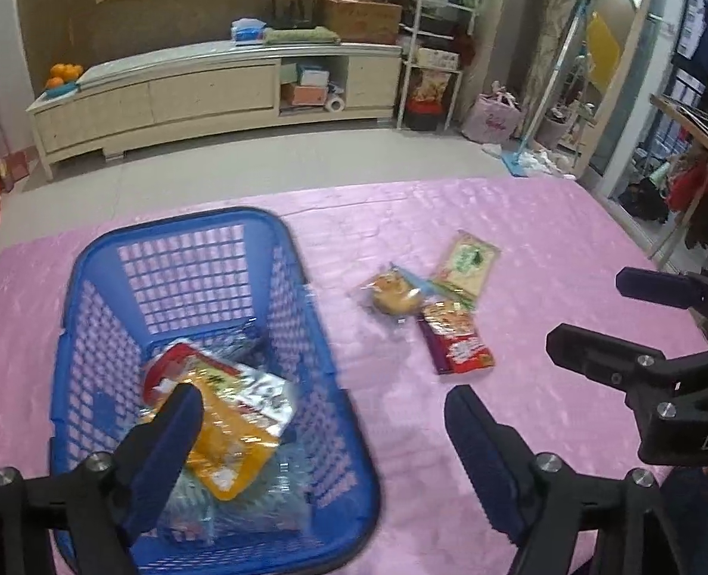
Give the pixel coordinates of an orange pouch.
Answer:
(227, 448)

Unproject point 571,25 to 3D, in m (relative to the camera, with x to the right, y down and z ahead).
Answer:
(1.214, -1.392, 1.319)

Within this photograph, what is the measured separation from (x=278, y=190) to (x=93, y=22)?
4.307 feet

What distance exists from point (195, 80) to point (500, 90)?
151.8 cm

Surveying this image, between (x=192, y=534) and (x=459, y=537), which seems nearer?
(x=192, y=534)

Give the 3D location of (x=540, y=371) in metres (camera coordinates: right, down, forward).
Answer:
(0.217, 0.096, 0.377)

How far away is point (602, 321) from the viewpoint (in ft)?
1.45

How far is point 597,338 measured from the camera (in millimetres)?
118

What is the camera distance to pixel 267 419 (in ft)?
0.86

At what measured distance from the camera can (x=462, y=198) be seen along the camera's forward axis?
1.919 ft

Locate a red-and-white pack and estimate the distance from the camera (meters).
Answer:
(175,364), 0.295 meters

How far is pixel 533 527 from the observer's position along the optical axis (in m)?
0.06

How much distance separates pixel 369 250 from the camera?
46.9 cm

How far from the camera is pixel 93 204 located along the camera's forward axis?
1.12 metres

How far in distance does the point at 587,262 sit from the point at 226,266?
549 millimetres

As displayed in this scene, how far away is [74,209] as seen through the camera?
1.09 metres

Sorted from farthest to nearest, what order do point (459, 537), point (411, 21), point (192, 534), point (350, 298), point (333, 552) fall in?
point (411, 21), point (350, 298), point (459, 537), point (192, 534), point (333, 552)

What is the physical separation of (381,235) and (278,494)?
35.6cm

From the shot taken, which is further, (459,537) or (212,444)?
(459,537)
